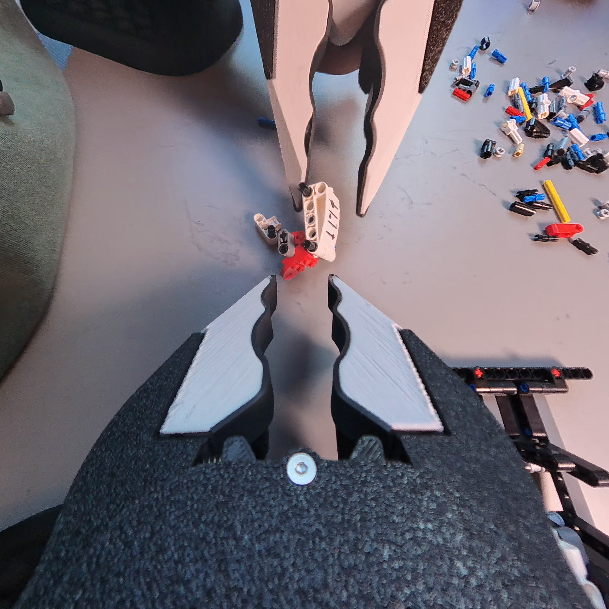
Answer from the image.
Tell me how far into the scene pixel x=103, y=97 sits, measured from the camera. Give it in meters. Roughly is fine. 0.21
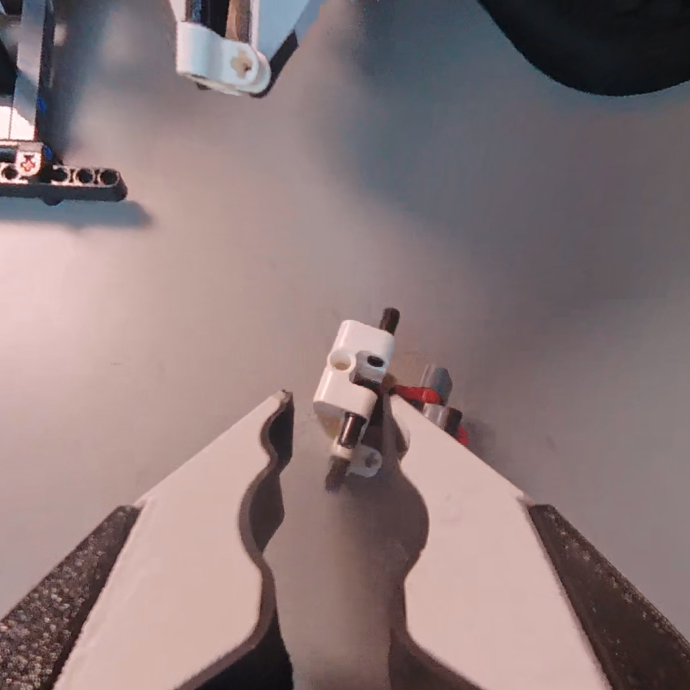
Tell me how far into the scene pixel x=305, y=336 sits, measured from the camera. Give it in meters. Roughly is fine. 0.19
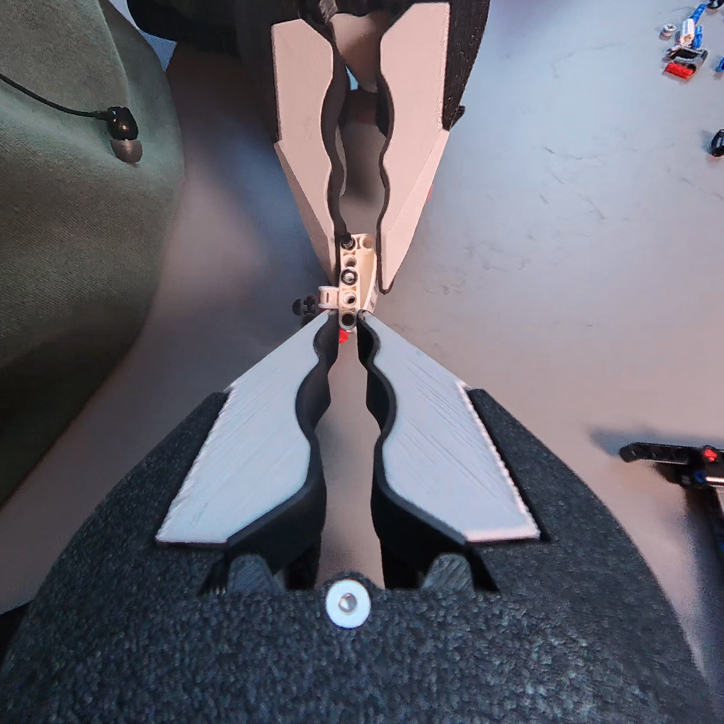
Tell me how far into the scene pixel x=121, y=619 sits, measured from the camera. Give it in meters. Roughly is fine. 0.05
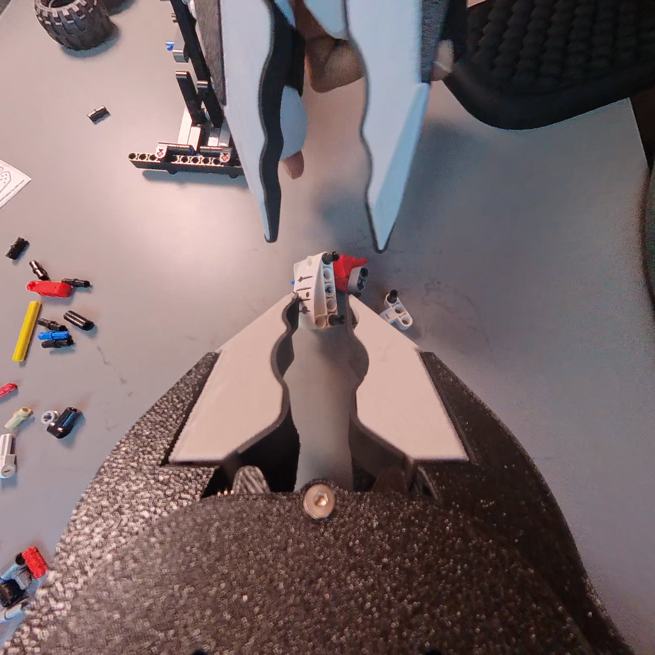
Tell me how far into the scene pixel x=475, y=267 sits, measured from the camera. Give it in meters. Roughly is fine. 0.18
